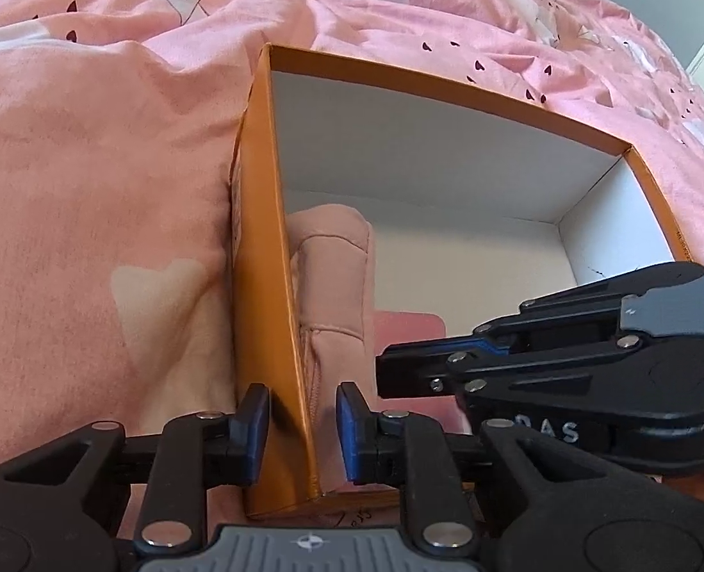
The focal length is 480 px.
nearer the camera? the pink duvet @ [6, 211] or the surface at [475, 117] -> the pink duvet @ [6, 211]
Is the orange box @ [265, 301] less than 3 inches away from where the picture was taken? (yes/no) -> no
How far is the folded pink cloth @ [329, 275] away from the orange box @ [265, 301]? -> 1.1 inches
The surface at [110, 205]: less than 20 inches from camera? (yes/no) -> yes
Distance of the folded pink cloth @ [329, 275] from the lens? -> 7.4 inches
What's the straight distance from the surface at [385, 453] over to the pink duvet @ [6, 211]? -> 5.7 inches
